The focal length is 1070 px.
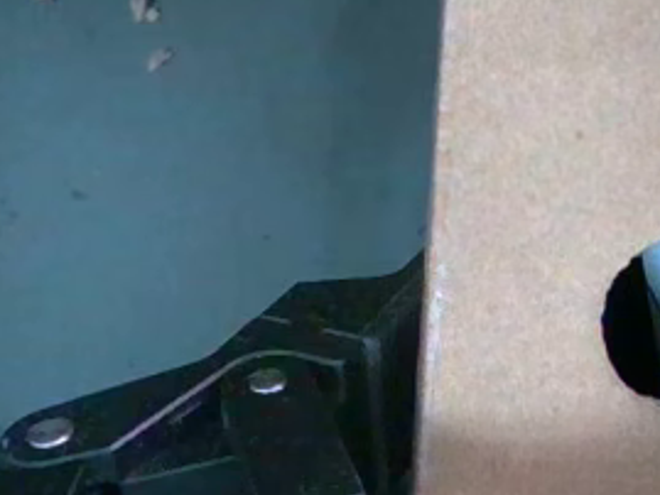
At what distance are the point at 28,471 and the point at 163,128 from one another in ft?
0.776

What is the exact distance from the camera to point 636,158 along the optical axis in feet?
0.378

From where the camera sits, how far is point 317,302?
139 mm

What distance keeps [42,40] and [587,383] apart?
0.257 m

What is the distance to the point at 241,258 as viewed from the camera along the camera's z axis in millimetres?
342

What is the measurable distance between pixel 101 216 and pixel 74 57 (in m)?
0.048

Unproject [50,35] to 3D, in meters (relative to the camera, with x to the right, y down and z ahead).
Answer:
(-0.080, -0.063, 0.336)

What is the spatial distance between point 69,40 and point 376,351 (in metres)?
0.236

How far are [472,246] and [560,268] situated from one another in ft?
0.033

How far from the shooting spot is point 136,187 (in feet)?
1.119

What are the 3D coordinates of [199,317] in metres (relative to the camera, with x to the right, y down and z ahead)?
(-0.038, 0.021, 0.345)

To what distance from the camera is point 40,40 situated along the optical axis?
1.106 feet

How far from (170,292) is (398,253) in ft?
0.230

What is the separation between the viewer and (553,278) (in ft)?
0.385

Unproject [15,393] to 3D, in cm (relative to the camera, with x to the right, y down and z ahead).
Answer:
(-9.2, 4.4, 35.2)

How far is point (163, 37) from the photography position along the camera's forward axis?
0.334 m

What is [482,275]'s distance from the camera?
118 millimetres

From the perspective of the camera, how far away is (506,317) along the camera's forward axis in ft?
0.388
